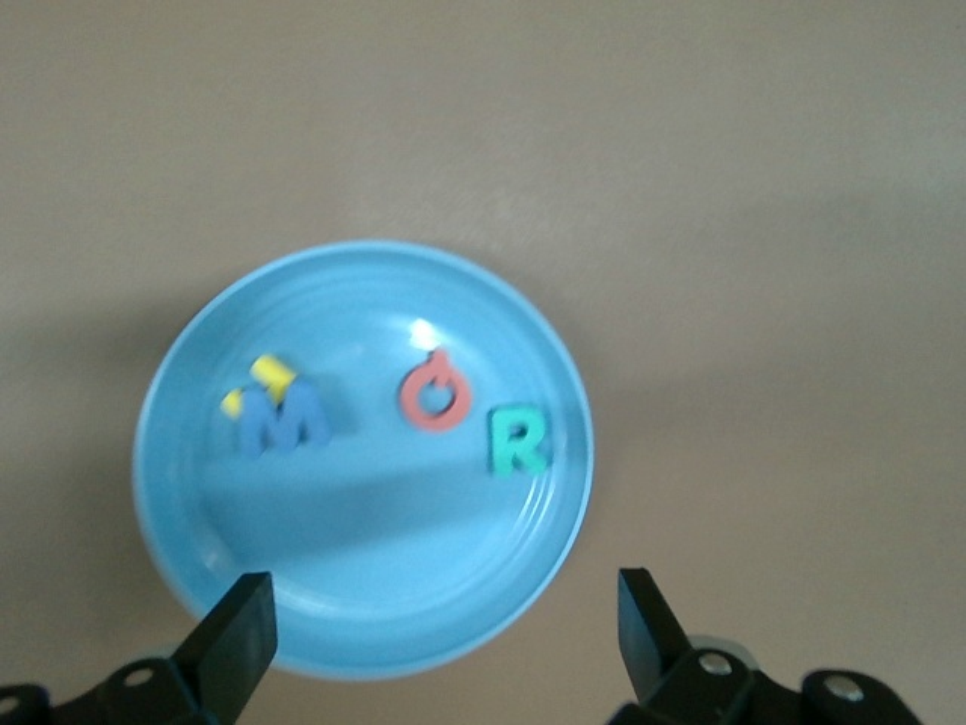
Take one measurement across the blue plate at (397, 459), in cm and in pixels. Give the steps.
Actual size ≈ 19.4 cm
Edge pixels: (175, 341), (554, 571)
Apparent size = √((554 - 175)² + (571 - 341)²) = 443 px
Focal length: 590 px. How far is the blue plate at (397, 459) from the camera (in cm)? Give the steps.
Distance from the camera = focal length · actual size / apparent size = 590 · 19.4 / 443 = 25.8 cm
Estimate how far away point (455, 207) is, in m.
0.270
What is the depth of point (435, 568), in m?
0.285
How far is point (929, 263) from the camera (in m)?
0.316
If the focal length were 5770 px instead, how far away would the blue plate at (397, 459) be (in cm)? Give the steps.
Distance from the camera = focal length · actual size / apparent size = 5770 · 19.4 / 443 = 252.7 cm
